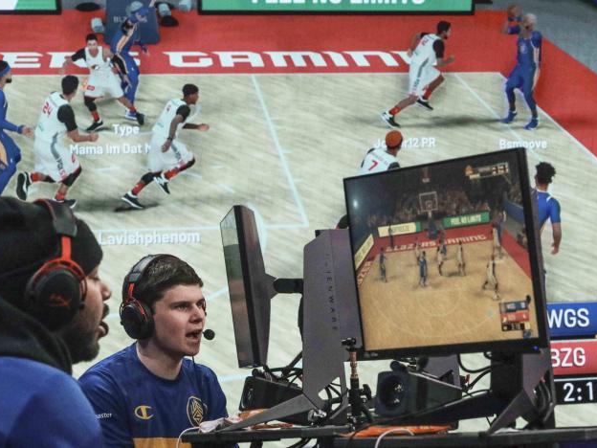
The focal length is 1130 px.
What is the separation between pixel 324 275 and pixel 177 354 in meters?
0.88

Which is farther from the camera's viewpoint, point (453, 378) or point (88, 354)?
point (453, 378)

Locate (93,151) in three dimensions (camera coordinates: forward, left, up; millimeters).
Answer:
(7691, 1404, 494)

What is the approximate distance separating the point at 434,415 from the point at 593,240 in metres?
5.79

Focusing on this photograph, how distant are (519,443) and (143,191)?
5.59m

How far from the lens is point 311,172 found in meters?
7.83

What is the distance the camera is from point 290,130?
7.93 meters

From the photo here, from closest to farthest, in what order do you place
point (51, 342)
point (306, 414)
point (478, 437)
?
point (51, 342) < point (478, 437) < point (306, 414)

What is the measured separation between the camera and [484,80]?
27.3 feet

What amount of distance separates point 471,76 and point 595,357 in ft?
7.45

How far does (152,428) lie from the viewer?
137 inches

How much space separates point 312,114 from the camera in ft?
26.4

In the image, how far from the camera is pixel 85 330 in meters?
1.99

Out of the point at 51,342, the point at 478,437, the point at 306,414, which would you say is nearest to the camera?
the point at 51,342

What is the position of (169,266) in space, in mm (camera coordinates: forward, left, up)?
(3612, 413, -137)

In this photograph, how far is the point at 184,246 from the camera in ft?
24.6

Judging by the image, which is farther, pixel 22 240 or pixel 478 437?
pixel 478 437

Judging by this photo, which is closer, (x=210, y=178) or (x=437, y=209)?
(x=437, y=209)

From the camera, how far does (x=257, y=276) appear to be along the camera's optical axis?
307 centimetres

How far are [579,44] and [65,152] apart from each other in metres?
3.86

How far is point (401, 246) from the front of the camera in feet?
8.62

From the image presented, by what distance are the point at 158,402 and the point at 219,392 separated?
0.96ft

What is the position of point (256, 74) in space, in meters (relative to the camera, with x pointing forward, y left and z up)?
(8.07, 0.30, 1.07)
